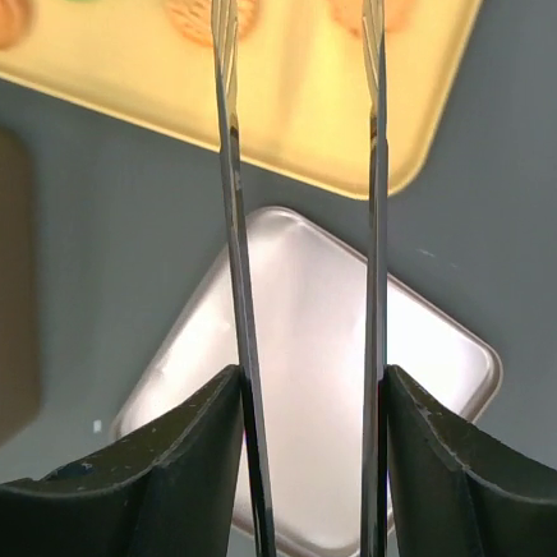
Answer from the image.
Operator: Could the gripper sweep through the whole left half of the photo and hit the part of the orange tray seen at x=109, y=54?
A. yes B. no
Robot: A
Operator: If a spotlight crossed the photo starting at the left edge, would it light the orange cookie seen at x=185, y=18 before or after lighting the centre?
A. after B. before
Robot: B
